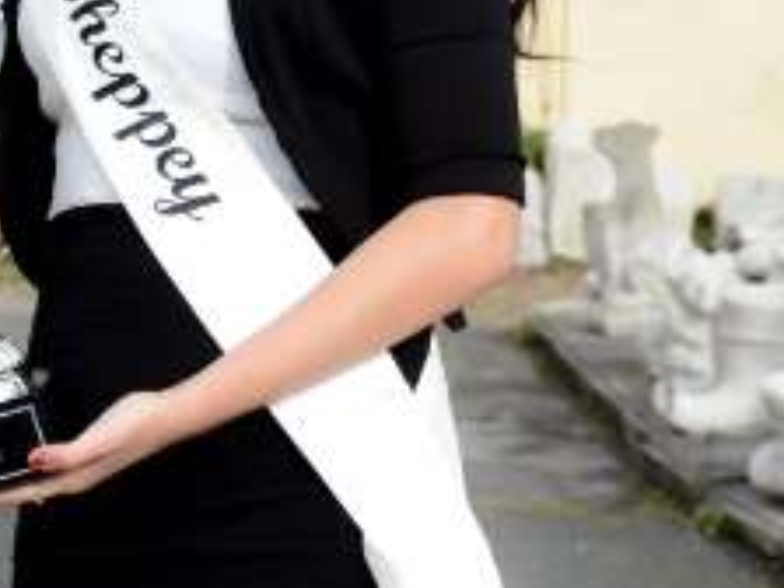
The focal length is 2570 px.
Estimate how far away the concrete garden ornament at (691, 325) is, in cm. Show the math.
Edge pixels: (703, 249), (667, 418)
Physical size ≈ 38.0 cm
Size in pixels = √((703 − 667)² + (418 − 249)²) = 173 px
Distance from the camera = focal length × physical size / size in pixels = 2570 × 38.0 / 173 = 564.5 cm
